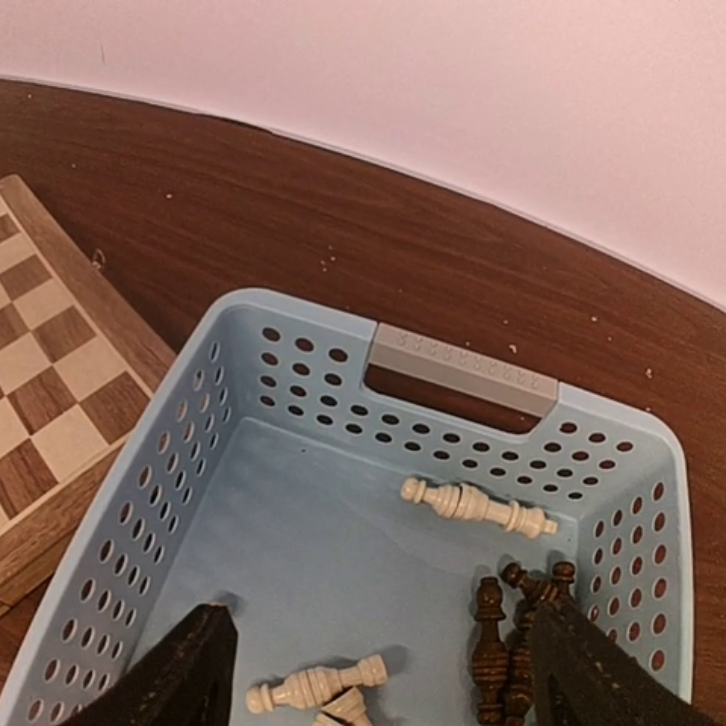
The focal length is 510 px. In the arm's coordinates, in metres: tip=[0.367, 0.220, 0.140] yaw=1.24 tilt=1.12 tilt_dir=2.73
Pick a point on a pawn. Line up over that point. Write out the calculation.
Pawn: pixel (304, 688)
Where the gripper would land: (336, 676)
Gap right in the image ≈ -0.012 m
Gap up in the image ≈ -0.005 m
Image right, in the arm's axes = (cos(yaw), sin(yaw)) = (cos(1.24), sin(1.24)) = (0.325, 0.946)
Image up, in the arm's axes = (-sin(yaw), cos(yaw)) = (-0.946, 0.325)
Move = gap right × image right + gap up × image up = -0.012 × (0.325, 0.946) + (-0.005) × (-0.946, 0.325) = (0.001, -0.013) m
Target = tip + move = (0.367, 0.220) + (0.001, -0.013) = (0.368, 0.207) m
Distance to move = √(0.001² + (-0.013)²) = 0.013 m
Lined up before the move (within 0.02 m)? 0.013 < 0.02, so yes
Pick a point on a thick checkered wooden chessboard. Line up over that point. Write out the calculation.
Thick checkered wooden chessboard: pixel (23, 371)
Where the gripper would land: (336, 676)
Gap right in the image ≈ -0.170 m
Gap up in the image ≈ 0.122 m
Image right, in the arm's axes = (cos(yaw), sin(yaw)) = (cos(1.24), sin(1.24)) = (0.325, 0.946)
Image up, in the arm's axes = (-sin(yaw), cos(yaw)) = (-0.946, 0.325)
Move = gap right × image right + gap up × image up = -0.170 × (0.325, 0.946) + 0.122 × (-0.946, 0.325) = (-0.171, -0.121) m
Target = tip + move = (0.367, 0.220) + (-0.171, -0.121) = (0.196, 0.099) m
Distance to move = √((-0.171)² + (-0.121)²) = 0.209 m
Lined up before the move (within 0.02 m)? 0.209 ≥ 0.02, so no
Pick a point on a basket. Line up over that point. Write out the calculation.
Basket: pixel (248, 498)
Where the gripper would land: (336, 676)
Gap right in the image ≈ -0.043 m
Gap up in the image ≈ 0.082 m
Image right, in the arm's axes = (cos(yaw), sin(yaw)) = (cos(1.24), sin(1.24)) = (0.325, 0.946)
Image up, in the arm's axes = (-sin(yaw), cos(yaw)) = (-0.946, 0.325)
Move = gap right × image right + gap up × image up = -0.043 × (0.325, 0.946) + 0.082 × (-0.946, 0.325) = (-0.092, -0.014) m
Target = tip + move = (0.367, 0.220) + (-0.092, -0.014) = (0.275, 0.206) m
Distance to move = √((-0.092)² + (-0.014)²) = 0.093 m
Lined up before the move (within 0.02 m)? 0.093 ≥ 0.02, so no
